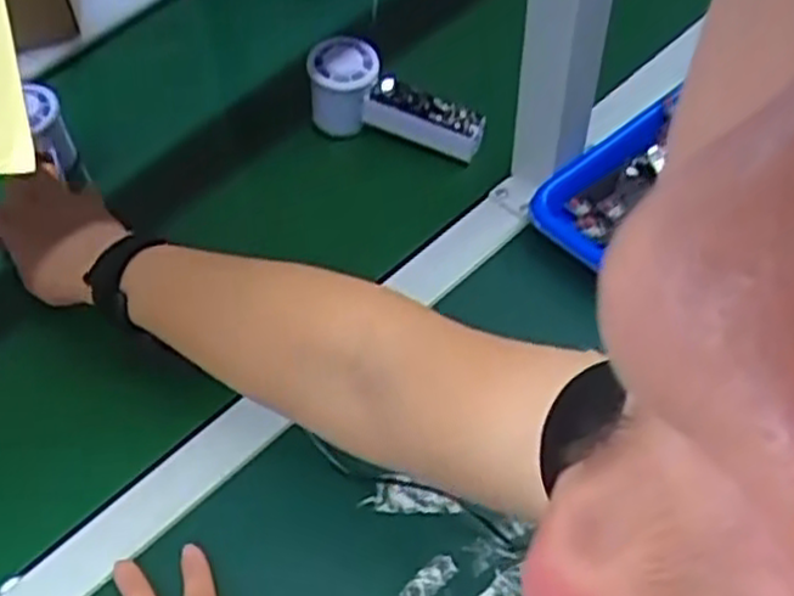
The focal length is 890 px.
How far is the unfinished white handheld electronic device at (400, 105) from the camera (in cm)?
71.4
